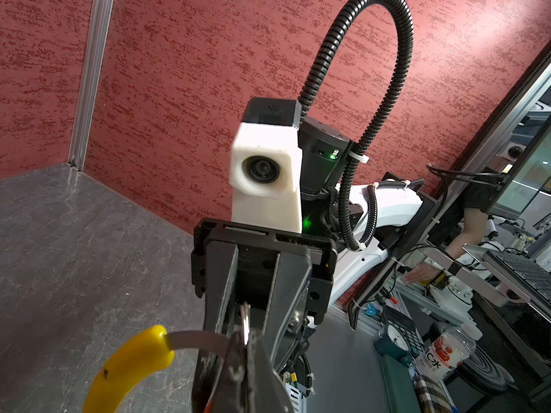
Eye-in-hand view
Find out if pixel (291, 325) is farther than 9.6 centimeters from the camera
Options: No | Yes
Yes
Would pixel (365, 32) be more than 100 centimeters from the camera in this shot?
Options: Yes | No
No
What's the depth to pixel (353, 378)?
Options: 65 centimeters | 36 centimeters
65 centimeters
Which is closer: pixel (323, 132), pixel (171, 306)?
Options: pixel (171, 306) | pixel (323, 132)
pixel (323, 132)
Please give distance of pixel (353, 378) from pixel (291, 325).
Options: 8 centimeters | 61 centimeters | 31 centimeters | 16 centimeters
61 centimeters
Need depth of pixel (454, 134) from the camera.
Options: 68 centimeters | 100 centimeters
68 centimeters
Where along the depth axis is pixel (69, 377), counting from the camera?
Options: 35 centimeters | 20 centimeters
35 centimeters
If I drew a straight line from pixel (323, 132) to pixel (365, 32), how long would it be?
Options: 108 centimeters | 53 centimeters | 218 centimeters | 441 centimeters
53 centimeters
